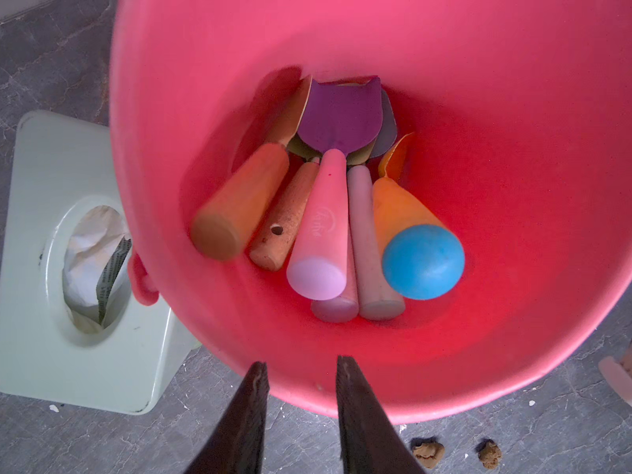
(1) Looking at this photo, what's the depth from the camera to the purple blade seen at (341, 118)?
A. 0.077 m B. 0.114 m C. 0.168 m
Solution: C
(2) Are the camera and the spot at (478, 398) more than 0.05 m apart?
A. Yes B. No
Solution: A
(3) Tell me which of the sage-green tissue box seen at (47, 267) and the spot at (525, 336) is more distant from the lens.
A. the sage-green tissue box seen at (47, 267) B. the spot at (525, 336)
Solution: A
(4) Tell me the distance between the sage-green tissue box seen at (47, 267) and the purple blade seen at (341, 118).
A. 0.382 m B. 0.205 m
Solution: B
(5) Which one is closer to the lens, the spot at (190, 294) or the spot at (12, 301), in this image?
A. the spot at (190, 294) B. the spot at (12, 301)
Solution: A
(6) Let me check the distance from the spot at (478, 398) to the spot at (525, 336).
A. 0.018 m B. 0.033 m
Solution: B
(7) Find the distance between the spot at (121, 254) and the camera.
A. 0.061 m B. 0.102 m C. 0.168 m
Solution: C
